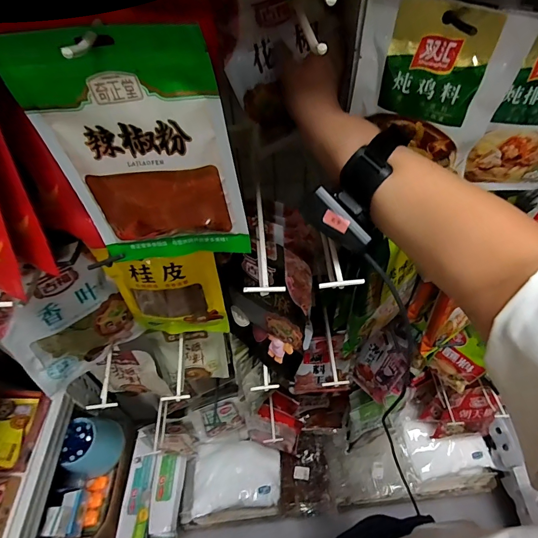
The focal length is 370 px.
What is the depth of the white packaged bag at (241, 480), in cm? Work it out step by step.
Endpoints: (193, 480), (280, 480)
Actual size ≈ 23.5 cm
Size in pixels = 280 - 193 = 87 px
Distance = focal length * actual size / size in pixels = 370 * 23.5 / 87 = 99.9 cm
